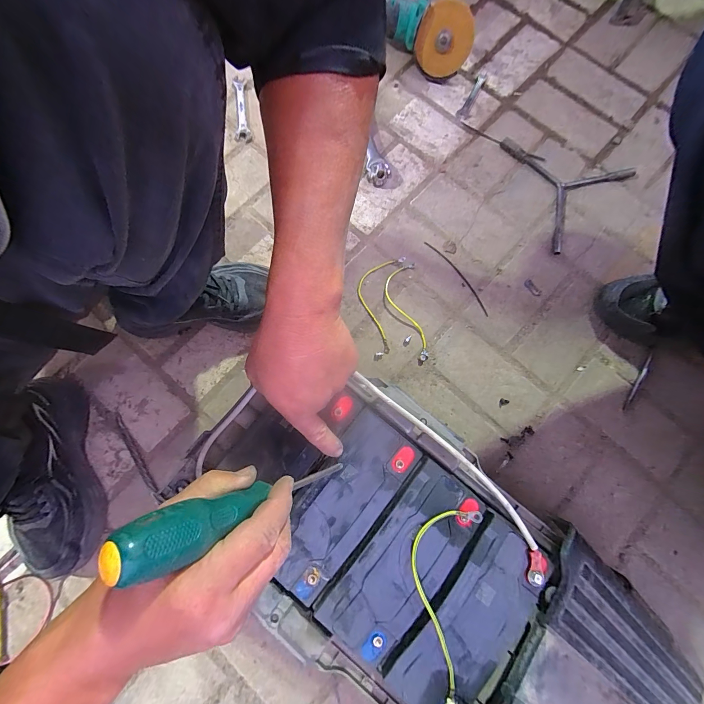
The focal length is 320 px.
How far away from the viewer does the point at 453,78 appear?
1.991 feet

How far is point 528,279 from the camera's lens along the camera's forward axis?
1.760 ft

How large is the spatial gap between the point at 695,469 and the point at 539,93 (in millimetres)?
691

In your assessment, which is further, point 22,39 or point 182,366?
point 182,366

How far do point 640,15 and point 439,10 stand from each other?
422 millimetres

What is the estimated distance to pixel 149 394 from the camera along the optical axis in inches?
19.81

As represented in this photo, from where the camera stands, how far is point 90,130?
12.3 cm

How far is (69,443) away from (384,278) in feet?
1.731

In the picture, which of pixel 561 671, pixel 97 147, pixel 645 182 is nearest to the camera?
pixel 97 147

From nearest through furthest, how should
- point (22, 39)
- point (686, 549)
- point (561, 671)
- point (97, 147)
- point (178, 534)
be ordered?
point (22, 39)
point (97, 147)
point (178, 534)
point (561, 671)
point (686, 549)

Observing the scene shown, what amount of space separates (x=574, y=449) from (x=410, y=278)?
0.367 meters

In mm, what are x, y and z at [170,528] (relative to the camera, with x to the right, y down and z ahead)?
(-88, 86, 156)

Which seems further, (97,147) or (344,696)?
(344,696)

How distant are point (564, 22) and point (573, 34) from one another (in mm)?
35

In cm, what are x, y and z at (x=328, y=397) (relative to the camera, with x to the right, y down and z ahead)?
(-1.9, 3.8, 26.7)

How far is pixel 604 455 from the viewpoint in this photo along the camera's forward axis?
0.484m

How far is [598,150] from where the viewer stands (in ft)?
1.899

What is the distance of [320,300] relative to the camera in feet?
0.740

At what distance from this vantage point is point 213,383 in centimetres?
50.9

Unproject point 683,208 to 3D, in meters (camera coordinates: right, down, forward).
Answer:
(0.266, -0.115, 0.257)

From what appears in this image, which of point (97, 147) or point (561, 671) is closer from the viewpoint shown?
point (97, 147)

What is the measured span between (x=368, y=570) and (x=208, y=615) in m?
0.169

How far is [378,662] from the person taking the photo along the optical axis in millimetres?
288
